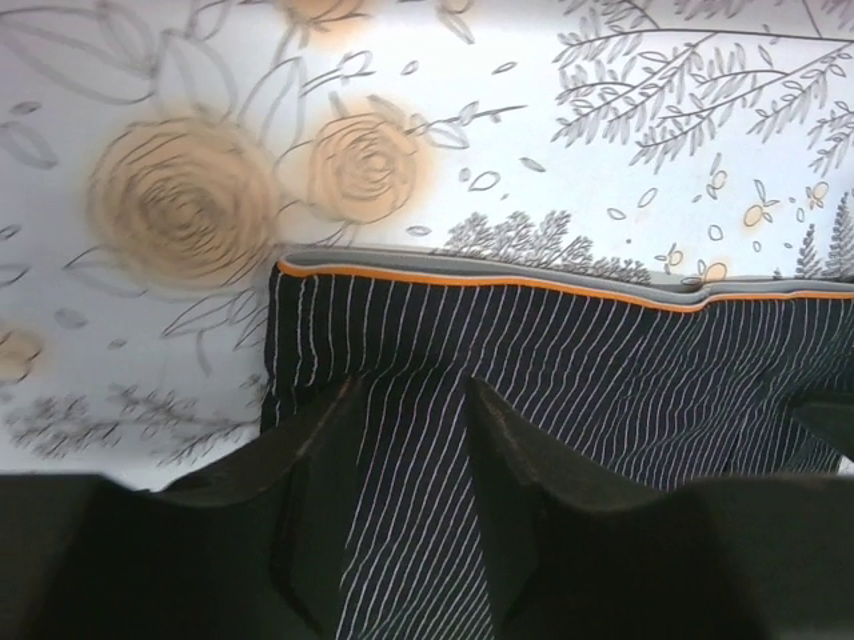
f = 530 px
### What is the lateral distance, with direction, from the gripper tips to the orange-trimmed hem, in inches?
1.1 inches left.

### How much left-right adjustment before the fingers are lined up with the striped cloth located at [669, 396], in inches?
4.0 inches right.

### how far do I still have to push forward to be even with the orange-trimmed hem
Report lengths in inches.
About 0.4 inches.

